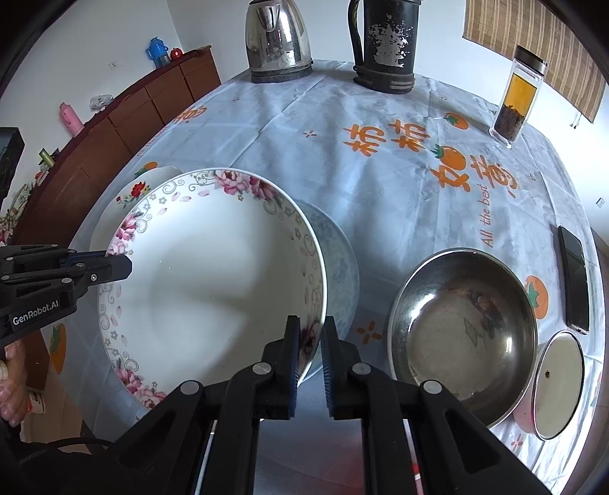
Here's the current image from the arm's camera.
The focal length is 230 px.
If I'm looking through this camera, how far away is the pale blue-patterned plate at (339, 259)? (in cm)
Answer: 18.5cm.
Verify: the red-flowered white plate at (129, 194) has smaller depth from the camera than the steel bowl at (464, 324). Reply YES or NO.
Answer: NO.
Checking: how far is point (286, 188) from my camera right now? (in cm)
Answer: 25.7cm.
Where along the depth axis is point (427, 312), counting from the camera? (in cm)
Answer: 15.5cm.
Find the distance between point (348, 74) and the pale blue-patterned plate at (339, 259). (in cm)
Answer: 53.0cm.
